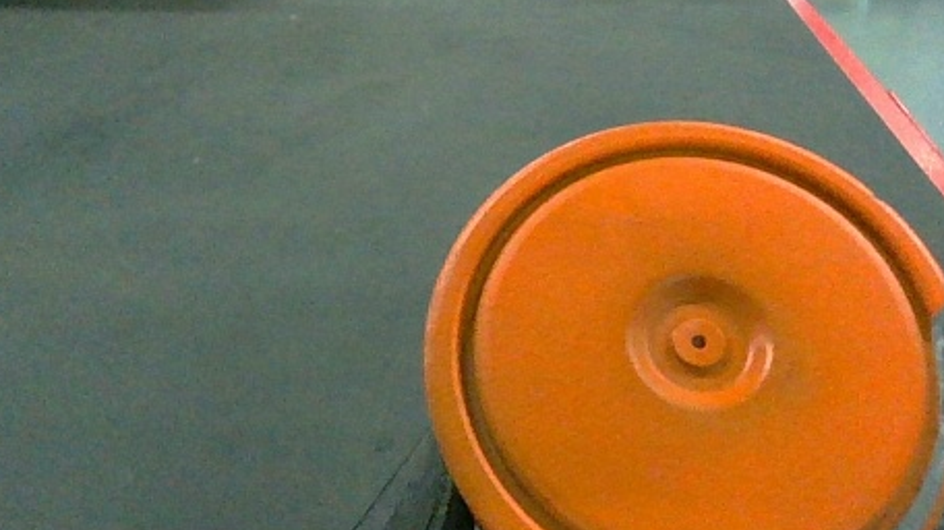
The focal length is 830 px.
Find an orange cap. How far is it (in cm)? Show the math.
Pixel: (680, 350)
Opposite edges: (452, 255), (917, 487)
Span in pixels = √((917 - 452)² + (487 - 255)²) = 520 px
Actual span ≈ 4.2 cm
Depth = focal length · actual span / span in pixels = 830 · 4.2 / 520 = 6.7 cm
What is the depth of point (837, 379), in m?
0.068
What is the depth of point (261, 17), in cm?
105.2
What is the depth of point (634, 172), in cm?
7.2
